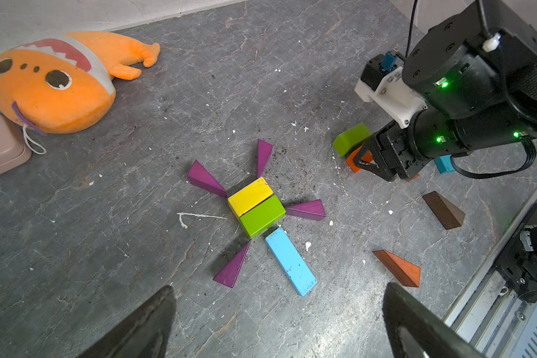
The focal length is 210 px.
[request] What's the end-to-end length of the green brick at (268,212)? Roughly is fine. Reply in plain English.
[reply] A ruler laid along the green brick at (268,212) would read about 61 mm.
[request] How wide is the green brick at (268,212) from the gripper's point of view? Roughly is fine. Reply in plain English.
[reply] The width across the green brick at (268,212) works out to 32 mm.
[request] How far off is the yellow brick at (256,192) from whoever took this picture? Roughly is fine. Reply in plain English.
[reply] The distance between the lens and the yellow brick at (256,192) is 299 mm.
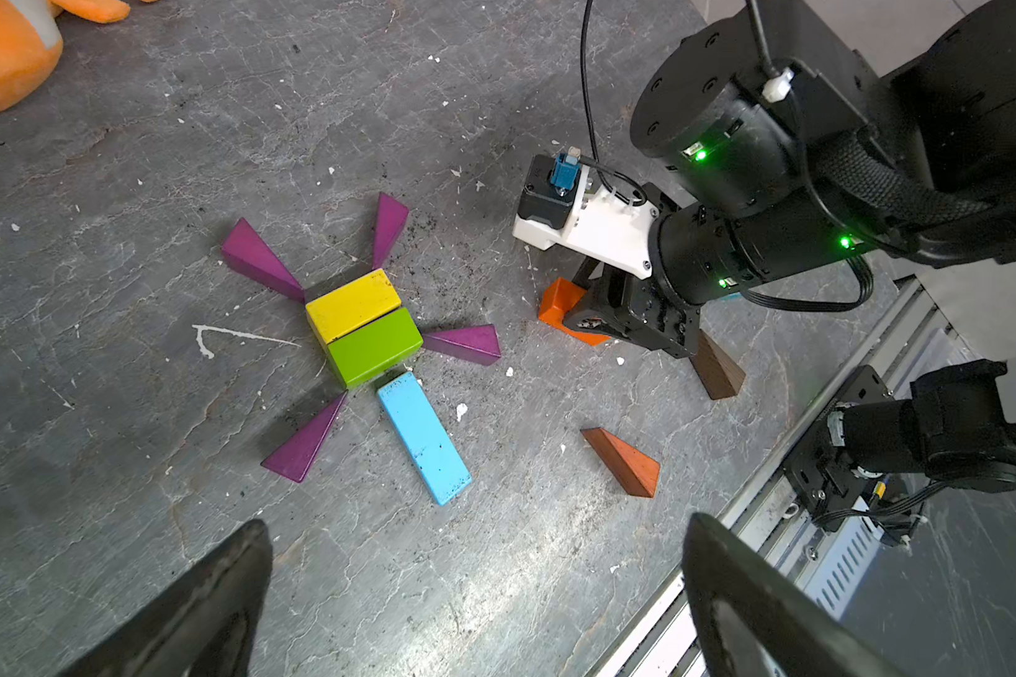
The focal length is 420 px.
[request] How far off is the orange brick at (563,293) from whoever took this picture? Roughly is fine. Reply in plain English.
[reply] The distance between the lens and the orange brick at (563,293) is 354 mm.
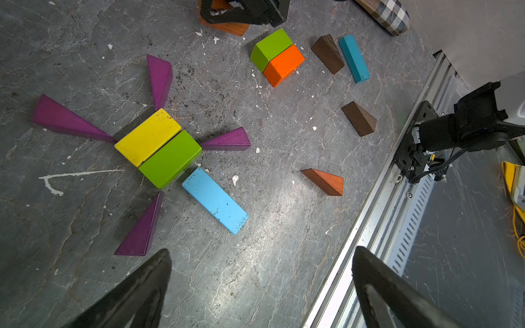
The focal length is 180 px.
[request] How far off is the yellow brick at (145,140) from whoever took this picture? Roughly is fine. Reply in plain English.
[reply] The distance between the lens and the yellow brick at (145,140) is 191 mm.
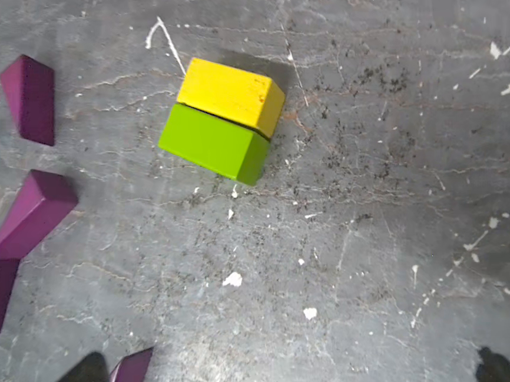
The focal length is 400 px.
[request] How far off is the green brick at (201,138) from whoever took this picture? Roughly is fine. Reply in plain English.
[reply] The distance between the lens and the green brick at (201,138) is 241 mm.
